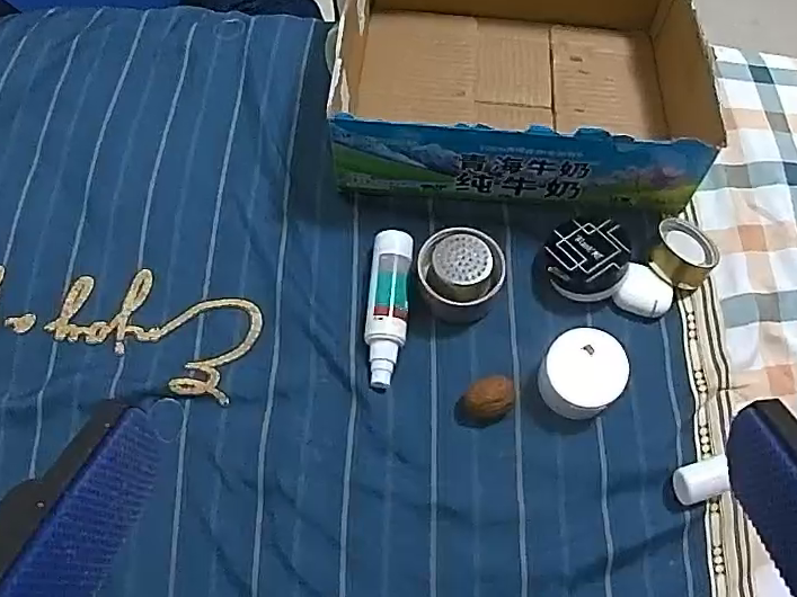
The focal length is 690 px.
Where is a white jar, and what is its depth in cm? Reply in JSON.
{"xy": [585, 372], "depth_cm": 51.9}
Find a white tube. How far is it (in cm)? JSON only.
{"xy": [387, 304], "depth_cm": 54.8}
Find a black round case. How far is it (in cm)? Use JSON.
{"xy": [585, 256], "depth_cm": 57.8}
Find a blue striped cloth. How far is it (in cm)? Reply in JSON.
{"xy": [97, 225], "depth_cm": 58.0}
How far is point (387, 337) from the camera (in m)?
0.538
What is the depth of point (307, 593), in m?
0.439
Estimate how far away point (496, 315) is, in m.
0.575
